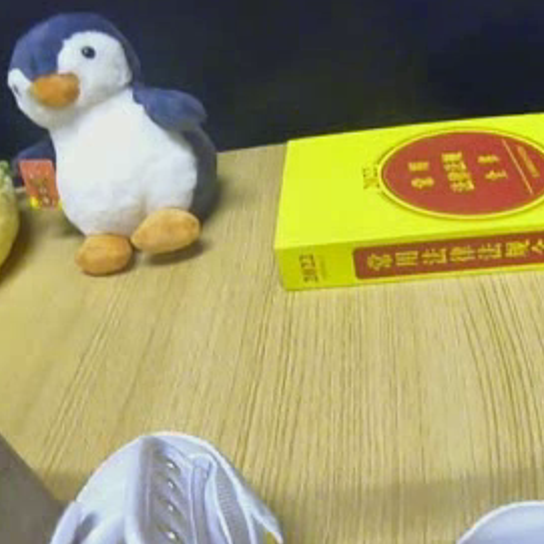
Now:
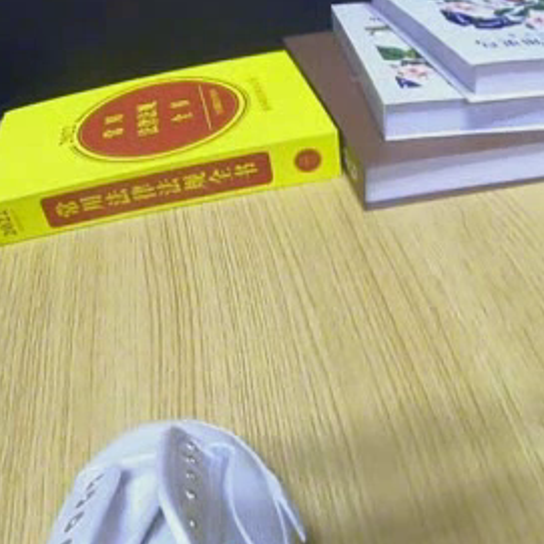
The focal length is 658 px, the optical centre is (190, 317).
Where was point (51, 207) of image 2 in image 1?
[362, 258]
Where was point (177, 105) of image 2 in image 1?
[486, 160]
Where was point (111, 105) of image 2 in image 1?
[411, 149]
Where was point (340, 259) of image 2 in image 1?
out of view
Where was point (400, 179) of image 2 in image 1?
out of view
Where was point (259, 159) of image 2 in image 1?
out of view
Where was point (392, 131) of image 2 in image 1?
out of view
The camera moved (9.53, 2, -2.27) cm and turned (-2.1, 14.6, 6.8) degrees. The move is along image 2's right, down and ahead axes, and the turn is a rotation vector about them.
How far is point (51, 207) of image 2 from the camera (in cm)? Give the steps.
Match in image 1: (362, 258)
Lens distortion: too large to triangulate
Depth ≈ 44.8 cm
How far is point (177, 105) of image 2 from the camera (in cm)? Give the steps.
Match in image 1: (486, 160)
Lens distortion: too large to triangulate
Depth ≈ 50.5 cm
